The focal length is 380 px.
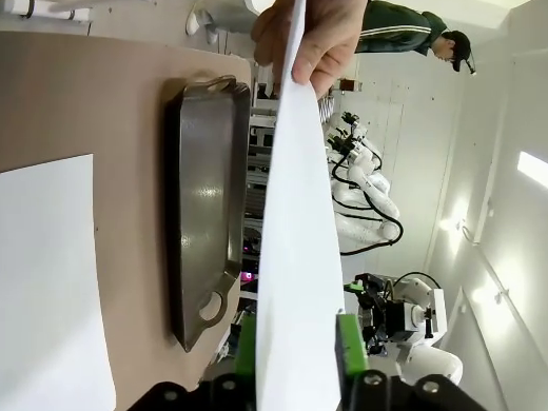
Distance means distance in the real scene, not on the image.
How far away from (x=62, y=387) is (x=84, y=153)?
220 millimetres

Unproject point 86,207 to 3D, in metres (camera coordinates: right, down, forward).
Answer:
(-0.175, -0.001, 0.326)

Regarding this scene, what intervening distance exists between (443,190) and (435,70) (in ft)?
5.180

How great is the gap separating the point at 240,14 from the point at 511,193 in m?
2.543

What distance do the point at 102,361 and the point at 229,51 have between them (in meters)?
3.075

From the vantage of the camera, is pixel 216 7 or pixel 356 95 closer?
pixel 216 7

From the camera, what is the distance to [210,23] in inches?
98.62

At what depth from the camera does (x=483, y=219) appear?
3265mm

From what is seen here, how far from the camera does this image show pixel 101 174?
0.344m

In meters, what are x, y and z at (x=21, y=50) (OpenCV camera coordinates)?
(-0.181, -0.114, 0.216)

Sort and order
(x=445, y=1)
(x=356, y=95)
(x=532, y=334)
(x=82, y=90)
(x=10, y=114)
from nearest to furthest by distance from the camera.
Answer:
(x=10, y=114), (x=82, y=90), (x=532, y=334), (x=445, y=1), (x=356, y=95)

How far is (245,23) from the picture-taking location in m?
2.574

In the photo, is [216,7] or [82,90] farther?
[216,7]

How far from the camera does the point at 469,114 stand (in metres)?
3.984

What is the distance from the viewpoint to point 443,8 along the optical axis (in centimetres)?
291.3

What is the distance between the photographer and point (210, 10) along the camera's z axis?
2403 mm

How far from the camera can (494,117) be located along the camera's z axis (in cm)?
318.0

